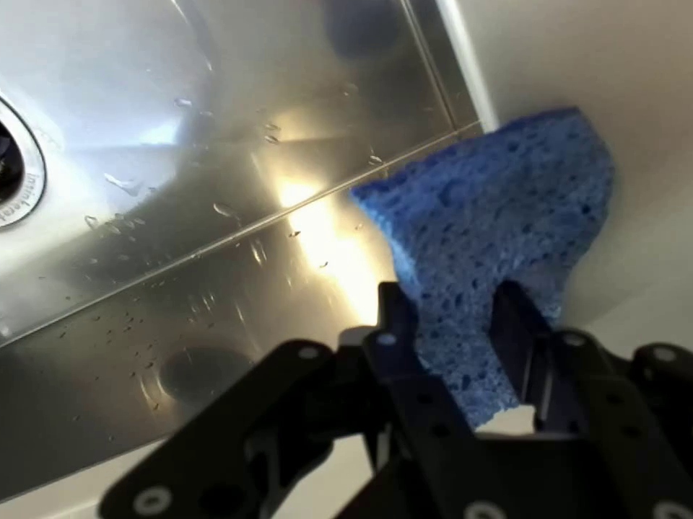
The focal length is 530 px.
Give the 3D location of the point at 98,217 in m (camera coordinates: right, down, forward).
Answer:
(-0.163, -0.028, 0.350)

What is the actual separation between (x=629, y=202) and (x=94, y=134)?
0.936 feet

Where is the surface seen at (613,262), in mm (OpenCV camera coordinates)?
(91, 1, 179)

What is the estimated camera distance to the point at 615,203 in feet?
0.54

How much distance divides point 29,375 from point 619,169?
395 mm

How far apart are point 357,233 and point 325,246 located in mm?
25

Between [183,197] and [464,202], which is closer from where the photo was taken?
[464,202]

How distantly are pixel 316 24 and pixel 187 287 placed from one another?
0.681 feet

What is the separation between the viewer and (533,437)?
96mm

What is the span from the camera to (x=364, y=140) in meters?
0.33

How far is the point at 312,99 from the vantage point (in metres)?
0.31

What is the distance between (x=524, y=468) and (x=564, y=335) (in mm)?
48

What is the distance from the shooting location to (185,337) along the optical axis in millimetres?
399

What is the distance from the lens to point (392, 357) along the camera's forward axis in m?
0.12

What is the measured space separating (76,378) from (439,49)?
1.022ft

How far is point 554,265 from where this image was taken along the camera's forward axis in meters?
0.16

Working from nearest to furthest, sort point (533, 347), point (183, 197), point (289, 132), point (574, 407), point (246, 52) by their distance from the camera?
point (574, 407) → point (533, 347) → point (246, 52) → point (289, 132) → point (183, 197)

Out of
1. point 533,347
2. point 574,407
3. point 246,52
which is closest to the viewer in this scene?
point 574,407

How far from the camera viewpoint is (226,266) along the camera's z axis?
0.38 m

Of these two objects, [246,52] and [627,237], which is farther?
[246,52]

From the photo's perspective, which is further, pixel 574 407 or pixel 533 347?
pixel 533 347

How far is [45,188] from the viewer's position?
336 mm

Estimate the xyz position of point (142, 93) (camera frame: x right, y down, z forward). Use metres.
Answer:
(-0.115, -0.094, 0.299)
